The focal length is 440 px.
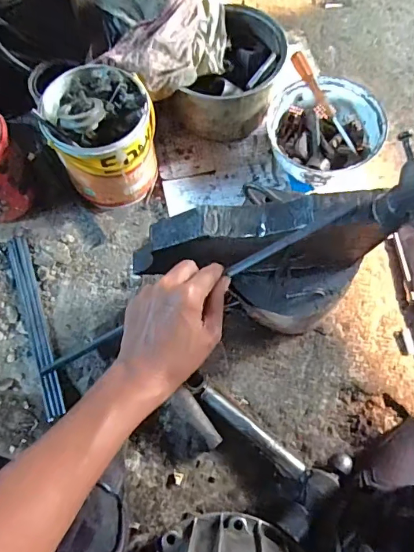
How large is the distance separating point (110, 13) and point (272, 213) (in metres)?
0.58

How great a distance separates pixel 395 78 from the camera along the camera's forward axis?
1.00 metres

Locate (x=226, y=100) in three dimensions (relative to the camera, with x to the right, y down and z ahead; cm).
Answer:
(3.4, -31.6, 79.6)

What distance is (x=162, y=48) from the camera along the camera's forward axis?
0.77 metres

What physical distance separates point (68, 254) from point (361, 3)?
3.053ft

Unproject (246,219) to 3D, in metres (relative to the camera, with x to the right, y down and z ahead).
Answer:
(0.042, -0.061, 0.475)

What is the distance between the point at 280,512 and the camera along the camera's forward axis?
663 mm

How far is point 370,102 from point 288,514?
73.4cm

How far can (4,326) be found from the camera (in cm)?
78.4

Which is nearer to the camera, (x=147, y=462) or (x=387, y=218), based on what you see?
(x=387, y=218)

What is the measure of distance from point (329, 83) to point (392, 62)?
0.839 ft

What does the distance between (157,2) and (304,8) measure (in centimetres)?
47.1

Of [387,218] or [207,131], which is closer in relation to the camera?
[387,218]

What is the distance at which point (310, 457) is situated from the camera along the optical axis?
0.70 m

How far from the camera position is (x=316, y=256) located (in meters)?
0.59

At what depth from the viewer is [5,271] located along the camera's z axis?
817 millimetres

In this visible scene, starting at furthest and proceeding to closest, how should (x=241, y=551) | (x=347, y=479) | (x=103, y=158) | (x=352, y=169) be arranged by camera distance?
(x=352, y=169) → (x=103, y=158) → (x=347, y=479) → (x=241, y=551)

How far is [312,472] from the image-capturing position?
65.7 cm

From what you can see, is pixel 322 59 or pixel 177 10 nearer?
pixel 177 10

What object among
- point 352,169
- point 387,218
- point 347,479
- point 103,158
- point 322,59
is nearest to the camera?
point 387,218

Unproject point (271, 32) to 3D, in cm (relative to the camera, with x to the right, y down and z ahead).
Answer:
(12.1, -45.4, 82.2)

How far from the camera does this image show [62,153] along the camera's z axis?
0.73 meters

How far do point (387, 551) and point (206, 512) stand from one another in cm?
25.9
